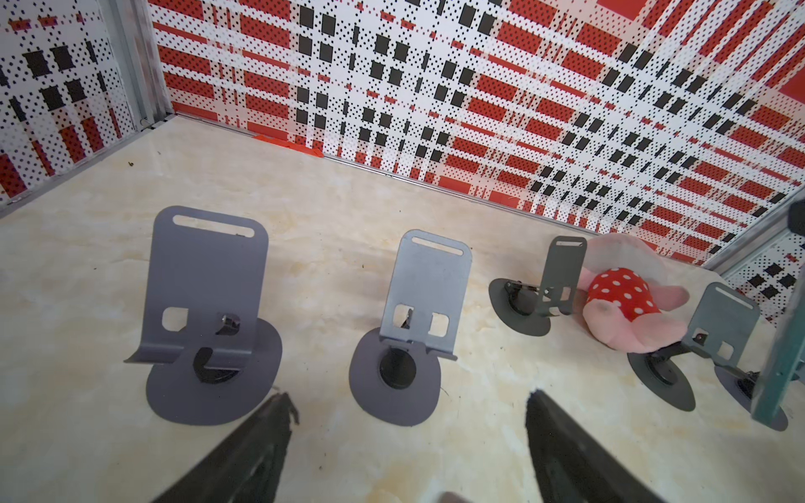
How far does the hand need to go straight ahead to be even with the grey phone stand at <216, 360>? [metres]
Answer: 0.066 metres
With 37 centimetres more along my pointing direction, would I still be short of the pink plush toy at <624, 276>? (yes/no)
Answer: No
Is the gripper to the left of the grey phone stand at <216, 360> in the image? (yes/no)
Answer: No
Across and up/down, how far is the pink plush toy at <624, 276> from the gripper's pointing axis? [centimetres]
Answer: 28.4 centimetres to the right, 10.9 centimetres down
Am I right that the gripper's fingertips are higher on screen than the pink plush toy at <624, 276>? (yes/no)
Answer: No
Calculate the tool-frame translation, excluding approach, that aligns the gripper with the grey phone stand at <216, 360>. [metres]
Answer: 0.116 metres to the left, 0.047 metres down
